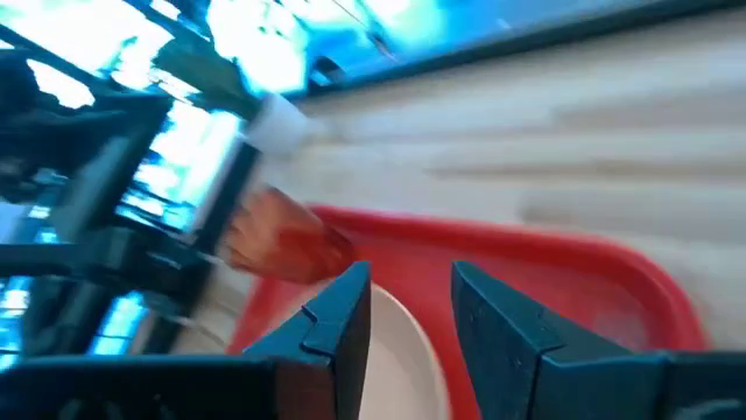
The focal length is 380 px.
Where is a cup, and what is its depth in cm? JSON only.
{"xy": [279, 244], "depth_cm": 37.1}
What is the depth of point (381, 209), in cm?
44.0
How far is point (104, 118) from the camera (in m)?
0.38
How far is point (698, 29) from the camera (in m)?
0.29
